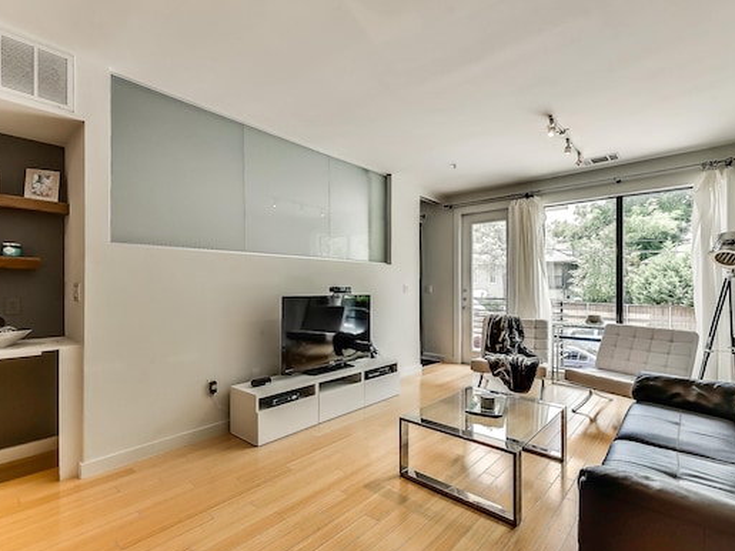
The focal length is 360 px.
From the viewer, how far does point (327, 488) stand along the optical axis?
6.96 ft

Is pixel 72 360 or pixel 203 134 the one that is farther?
pixel 203 134

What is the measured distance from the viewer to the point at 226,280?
301 centimetres

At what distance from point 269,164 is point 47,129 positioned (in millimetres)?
1540

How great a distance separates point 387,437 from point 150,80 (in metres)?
3.13

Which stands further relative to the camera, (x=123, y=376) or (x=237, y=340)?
(x=237, y=340)

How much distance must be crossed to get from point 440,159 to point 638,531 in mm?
3710

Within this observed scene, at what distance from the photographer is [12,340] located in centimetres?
226

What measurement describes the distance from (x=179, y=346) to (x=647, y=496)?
110 inches

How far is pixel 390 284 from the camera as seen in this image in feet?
15.0

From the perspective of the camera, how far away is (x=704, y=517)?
0.96 metres

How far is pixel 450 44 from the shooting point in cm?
213

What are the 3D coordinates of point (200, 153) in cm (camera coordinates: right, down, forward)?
(-135, -99, 300)

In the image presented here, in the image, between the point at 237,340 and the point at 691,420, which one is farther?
the point at 237,340

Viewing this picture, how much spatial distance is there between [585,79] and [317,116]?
2018 millimetres

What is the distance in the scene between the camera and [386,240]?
4700 millimetres

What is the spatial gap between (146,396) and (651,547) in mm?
2816

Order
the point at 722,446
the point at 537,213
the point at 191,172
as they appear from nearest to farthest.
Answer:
the point at 722,446
the point at 191,172
the point at 537,213

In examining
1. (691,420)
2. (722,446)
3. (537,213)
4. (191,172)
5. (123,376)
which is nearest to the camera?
(722,446)

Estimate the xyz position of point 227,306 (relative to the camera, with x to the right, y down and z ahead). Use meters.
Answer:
(-1.15, 0.25, 3.02)

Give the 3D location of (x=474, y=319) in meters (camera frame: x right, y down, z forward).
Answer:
(1.63, 0.66, 5.42)

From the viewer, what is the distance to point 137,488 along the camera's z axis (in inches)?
85.1

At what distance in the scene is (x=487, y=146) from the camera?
145 inches
